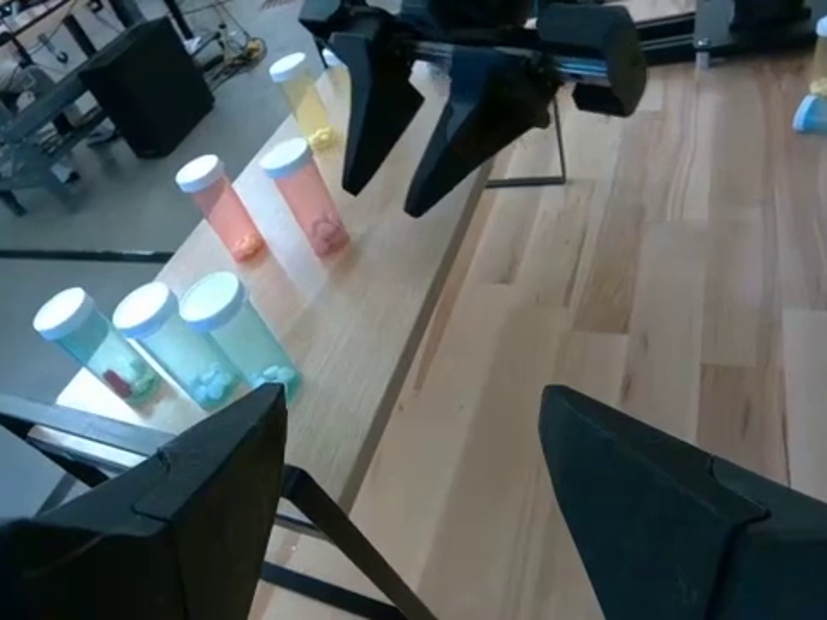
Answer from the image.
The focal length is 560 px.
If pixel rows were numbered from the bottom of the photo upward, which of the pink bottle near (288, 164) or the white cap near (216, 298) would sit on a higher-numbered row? The pink bottle.
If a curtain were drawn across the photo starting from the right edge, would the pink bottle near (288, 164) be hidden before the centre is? No.
